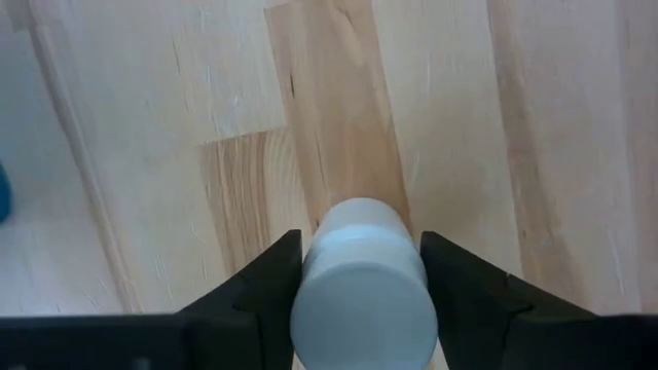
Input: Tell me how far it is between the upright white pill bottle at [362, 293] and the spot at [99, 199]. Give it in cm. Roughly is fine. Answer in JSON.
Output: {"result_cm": 14}
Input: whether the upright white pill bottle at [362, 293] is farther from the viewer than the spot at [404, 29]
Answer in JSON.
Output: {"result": false}
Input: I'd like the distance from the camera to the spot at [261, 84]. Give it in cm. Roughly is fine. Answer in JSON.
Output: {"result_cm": 14}
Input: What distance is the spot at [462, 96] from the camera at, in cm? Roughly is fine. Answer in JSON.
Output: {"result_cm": 14}
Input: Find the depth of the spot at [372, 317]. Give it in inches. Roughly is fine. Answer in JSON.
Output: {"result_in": 3}
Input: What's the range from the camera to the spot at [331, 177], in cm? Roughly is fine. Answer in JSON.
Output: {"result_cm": 15}
